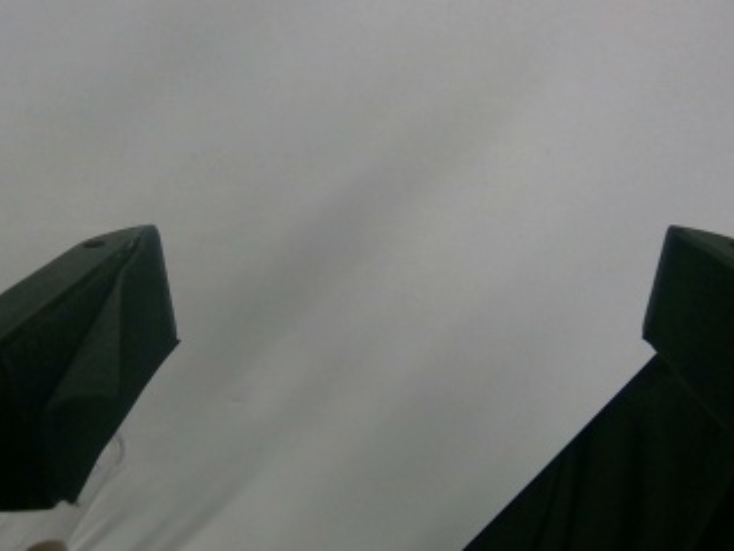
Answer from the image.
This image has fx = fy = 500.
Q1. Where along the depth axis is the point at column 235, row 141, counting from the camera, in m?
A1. 0.171 m

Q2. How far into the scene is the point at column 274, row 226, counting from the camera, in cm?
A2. 17.7 cm

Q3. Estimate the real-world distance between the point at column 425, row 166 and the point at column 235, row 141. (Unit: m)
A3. 0.068 m

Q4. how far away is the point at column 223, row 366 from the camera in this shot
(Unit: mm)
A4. 179 mm

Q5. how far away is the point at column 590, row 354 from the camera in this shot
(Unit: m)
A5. 0.206 m

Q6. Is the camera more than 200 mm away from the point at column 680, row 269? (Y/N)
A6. N

